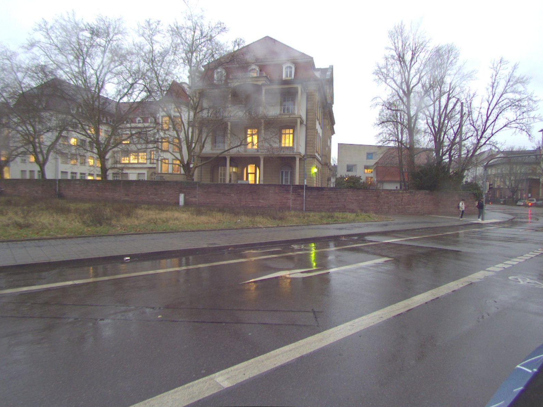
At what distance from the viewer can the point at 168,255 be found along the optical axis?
29.0ft

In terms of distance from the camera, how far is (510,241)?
13537 mm

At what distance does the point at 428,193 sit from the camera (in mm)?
33051

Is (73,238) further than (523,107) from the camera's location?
No

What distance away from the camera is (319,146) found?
1953 inches

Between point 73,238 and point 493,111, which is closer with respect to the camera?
point 73,238

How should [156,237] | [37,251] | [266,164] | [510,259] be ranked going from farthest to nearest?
[266,164] → [156,237] → [510,259] → [37,251]

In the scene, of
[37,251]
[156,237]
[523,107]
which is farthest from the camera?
[523,107]

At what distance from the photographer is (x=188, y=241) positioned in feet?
33.4

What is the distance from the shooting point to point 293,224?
16.3 meters

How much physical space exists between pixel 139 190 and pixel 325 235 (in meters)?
26.4

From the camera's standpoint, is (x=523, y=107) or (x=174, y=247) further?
(x=523, y=107)

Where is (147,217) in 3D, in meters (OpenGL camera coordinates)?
(-5.18, -0.58, -13.87)

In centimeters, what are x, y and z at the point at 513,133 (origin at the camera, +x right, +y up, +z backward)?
(2322, 650, -3324)

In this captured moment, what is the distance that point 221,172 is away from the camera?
43180 mm

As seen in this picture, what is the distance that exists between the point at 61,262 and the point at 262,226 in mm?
8840

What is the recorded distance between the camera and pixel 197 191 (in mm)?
32599

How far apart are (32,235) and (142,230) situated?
10.5 feet

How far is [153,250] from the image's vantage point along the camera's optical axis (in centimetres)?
863

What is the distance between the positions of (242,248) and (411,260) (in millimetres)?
4661

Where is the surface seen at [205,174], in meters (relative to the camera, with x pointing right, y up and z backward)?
(-9.09, 3.91, -46.16)

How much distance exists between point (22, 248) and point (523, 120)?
130 feet

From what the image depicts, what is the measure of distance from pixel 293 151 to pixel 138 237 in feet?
104
